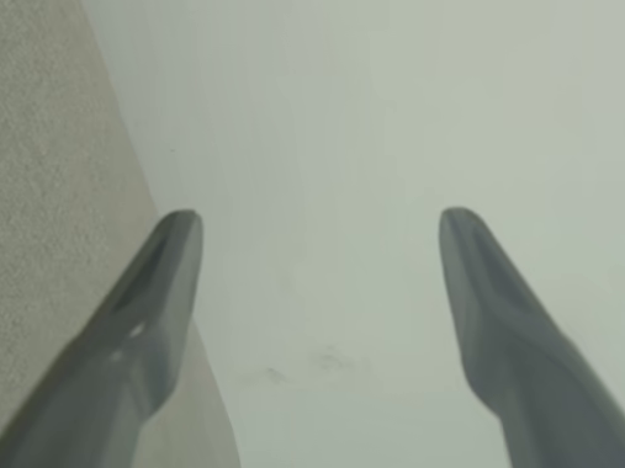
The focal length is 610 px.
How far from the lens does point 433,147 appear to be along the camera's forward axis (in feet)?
2.26

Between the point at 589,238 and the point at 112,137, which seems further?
the point at 589,238

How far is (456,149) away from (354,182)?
128 millimetres

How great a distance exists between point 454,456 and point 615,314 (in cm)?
39.9

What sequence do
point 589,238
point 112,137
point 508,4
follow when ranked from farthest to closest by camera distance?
1. point 589,238
2. point 508,4
3. point 112,137

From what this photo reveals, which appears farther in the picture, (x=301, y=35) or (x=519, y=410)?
(x=301, y=35)

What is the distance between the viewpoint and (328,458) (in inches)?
44.82

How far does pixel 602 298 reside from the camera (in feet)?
2.73

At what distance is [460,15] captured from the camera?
58.4cm

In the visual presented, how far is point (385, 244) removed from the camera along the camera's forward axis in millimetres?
791

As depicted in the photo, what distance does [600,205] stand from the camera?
2.405ft

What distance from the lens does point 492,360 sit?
8.2 centimetres

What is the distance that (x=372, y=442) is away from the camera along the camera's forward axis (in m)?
1.10

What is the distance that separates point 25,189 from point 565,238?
679 millimetres

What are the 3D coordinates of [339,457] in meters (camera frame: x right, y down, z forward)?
(0.050, 0.409, 1.138)

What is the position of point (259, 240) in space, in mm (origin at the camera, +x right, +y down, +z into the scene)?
(-69, 7, 792)

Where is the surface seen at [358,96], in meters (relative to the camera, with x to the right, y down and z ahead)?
(0.049, -0.151, 0.647)

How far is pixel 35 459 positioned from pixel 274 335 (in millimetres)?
859

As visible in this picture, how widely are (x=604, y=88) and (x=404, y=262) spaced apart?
1.086 ft

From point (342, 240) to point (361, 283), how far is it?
8.3 cm

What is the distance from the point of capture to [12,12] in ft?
0.87

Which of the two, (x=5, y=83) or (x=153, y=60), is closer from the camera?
(x=5, y=83)

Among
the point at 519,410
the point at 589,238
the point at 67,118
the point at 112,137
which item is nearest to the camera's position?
the point at 519,410
